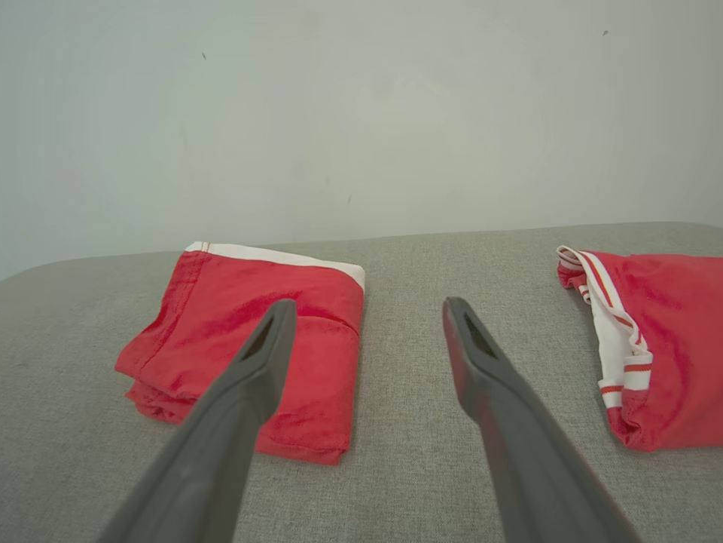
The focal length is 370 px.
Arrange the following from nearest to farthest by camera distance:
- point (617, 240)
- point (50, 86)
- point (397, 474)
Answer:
point (397, 474)
point (617, 240)
point (50, 86)

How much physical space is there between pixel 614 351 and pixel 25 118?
958 mm

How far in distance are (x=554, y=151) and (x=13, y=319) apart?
752mm

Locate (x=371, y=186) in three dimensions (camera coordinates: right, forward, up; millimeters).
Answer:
(17, 640, 145)

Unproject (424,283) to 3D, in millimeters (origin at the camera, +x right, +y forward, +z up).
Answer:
(60, 350, -11)

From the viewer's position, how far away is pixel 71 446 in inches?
9.81

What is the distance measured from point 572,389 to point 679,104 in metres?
0.534

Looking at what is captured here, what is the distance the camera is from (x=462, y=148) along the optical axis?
1.925 ft

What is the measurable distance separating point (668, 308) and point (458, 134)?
1.397 feet

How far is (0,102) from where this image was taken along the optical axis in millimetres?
682

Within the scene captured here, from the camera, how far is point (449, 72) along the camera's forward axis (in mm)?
541

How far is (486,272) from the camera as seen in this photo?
0.354 metres

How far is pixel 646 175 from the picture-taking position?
555 mm

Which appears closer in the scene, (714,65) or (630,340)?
(630,340)

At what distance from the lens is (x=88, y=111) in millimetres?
663

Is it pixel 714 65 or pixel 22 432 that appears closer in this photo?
pixel 22 432

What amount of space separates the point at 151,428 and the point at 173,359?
57 millimetres

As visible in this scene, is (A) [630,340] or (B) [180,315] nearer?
(A) [630,340]

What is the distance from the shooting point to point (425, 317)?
0.991 ft

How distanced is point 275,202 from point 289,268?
404 mm

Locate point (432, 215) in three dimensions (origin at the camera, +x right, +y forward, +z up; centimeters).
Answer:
(12.4, 64.6, 9.9)

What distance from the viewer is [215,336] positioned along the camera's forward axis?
0.868ft

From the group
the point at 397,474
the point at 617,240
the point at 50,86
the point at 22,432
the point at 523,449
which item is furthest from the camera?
the point at 50,86
